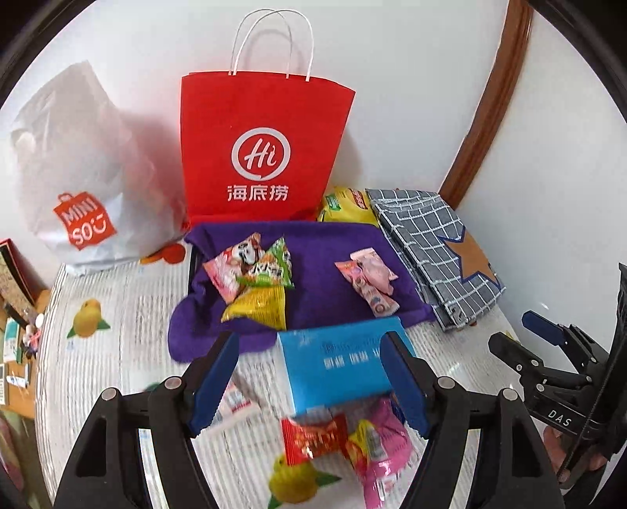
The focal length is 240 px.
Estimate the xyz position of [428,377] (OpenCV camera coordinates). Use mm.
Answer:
(44, 39, 75)

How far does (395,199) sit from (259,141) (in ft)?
1.12

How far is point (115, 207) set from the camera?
229 millimetres

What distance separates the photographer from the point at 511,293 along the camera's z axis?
1.598ft

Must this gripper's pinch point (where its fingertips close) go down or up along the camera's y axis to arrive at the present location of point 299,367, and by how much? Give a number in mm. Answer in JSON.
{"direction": "down", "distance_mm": 57}

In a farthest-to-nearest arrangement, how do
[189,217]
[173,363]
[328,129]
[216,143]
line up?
[189,217], [328,129], [216,143], [173,363]

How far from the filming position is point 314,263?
0.39 metres

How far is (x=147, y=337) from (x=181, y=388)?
249 mm

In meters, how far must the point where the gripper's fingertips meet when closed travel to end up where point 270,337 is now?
0.14

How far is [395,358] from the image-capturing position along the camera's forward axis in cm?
9.3

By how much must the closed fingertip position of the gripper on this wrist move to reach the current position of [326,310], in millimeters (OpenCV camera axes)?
(25, 20, 209)

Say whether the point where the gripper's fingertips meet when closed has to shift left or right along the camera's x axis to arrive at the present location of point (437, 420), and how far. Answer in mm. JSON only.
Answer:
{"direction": "right", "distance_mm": 40}

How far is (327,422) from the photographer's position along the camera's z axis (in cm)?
21.8

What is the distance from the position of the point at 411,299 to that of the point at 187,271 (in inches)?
13.58

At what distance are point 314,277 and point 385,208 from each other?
20.9cm

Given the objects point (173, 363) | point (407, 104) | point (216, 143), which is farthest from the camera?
point (407, 104)

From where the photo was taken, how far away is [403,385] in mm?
81

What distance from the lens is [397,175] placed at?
0.55 meters

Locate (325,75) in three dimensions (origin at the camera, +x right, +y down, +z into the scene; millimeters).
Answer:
(29, -344, 318)

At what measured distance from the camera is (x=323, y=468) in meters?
0.20

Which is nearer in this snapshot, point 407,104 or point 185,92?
point 185,92

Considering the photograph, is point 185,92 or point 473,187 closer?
point 185,92

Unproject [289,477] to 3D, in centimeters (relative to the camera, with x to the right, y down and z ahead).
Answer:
(-2.1, 21.4, 18.2)

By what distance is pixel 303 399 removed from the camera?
200mm

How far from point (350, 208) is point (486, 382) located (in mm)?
420

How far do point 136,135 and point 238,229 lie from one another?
258mm

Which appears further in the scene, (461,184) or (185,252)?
(461,184)
